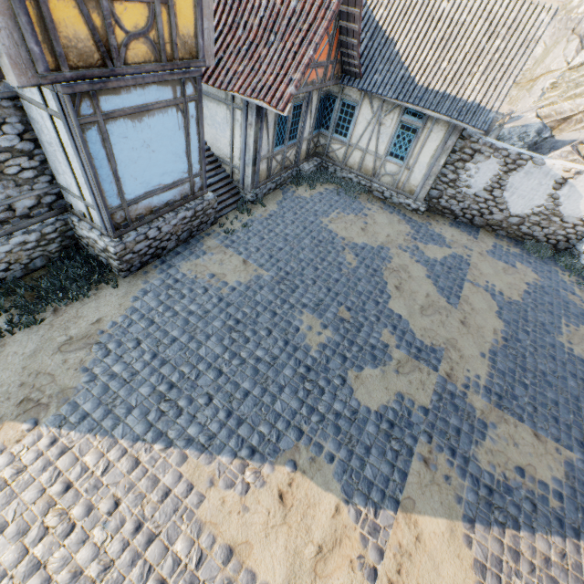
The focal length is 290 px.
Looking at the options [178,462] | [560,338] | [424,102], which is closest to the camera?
[178,462]

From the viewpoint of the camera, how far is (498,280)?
9.84 m

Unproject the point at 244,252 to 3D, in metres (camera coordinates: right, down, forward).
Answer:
(-1.42, -1.17, 8.64)

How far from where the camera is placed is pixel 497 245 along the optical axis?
11328mm

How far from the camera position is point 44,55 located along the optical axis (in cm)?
424

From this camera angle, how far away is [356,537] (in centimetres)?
464

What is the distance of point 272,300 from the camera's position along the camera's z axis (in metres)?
7.59

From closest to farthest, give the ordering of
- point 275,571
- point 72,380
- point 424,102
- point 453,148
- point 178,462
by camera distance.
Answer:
point 275,571, point 178,462, point 72,380, point 424,102, point 453,148

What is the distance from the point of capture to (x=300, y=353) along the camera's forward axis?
6.69m

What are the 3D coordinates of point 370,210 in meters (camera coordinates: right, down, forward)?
(3.07, -3.21, 11.49)

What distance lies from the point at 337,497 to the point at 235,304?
178 inches

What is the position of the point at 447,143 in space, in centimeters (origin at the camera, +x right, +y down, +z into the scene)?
(545, -519, 1023)

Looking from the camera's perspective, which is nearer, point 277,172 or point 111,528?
point 111,528

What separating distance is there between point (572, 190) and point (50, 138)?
15179 millimetres

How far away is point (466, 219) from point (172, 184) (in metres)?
11.2

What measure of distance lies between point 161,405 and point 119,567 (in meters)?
2.20

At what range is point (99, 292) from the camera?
6867 millimetres

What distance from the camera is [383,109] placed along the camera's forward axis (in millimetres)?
10602

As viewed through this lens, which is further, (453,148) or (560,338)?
(453,148)

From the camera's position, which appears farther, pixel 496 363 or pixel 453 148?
pixel 453 148

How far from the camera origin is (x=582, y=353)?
26.9ft

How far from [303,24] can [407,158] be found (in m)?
5.79

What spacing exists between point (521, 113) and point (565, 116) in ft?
12.2
